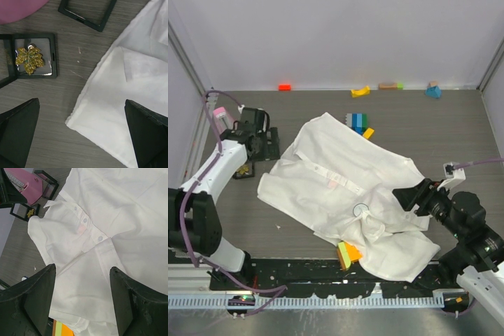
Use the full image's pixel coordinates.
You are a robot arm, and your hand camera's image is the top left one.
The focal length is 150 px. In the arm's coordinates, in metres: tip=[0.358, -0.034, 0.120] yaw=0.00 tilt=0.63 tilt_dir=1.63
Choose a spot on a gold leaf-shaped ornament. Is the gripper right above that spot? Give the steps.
Gold leaf-shaped ornament: at (29, 60)
Spot straight below the gripper: (84, 80)
Offset right in the picture ≈ -0.084 m
Offset up in the picture ≈ 0.033 m
Picture right, in the arm's axes = (cos(yaw), sin(yaw)) = (cos(0.00), sin(0.00)) = (1.000, 0.000)
Picture up, in the arm's axes = (-sin(yaw), cos(yaw)) = (0.000, 1.000)
Move = offset right × picture right + offset up × picture up = -0.084 × (1.000, 0.000) + 0.033 × (0.000, 1.000) = (-0.084, 0.033) m
Goal = tip + move = (0.358, -0.034) + (-0.084, 0.033) = (0.274, -0.001) m
Length of the move = √((-0.084)² + 0.033²) = 0.090 m
Lined up (within 0.02 m)? 0.090 ≥ 0.02, so no
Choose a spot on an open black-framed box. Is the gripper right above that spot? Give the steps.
Open black-framed box: at (11, 36)
Spot straight below the gripper: (84, 80)
Offset right in the picture ≈ -0.110 m
Offset up in the picture ≈ 0.068 m
Picture right, in the arm's axes = (cos(yaw), sin(yaw)) = (cos(0.00), sin(0.00)) = (1.000, 0.000)
Picture up, in the arm's axes = (-sin(yaw), cos(yaw)) = (0.000, 1.000)
Move = offset right × picture right + offset up × picture up = -0.110 × (1.000, 0.000) + 0.068 × (0.000, 1.000) = (-0.110, 0.068) m
Goal = tip + move = (0.358, -0.034) + (-0.110, 0.068) = (0.248, 0.034) m
Length of the move = √((-0.110)² + 0.068²) = 0.129 m
Lined up (within 0.02 m)? 0.129 ≥ 0.02, so no
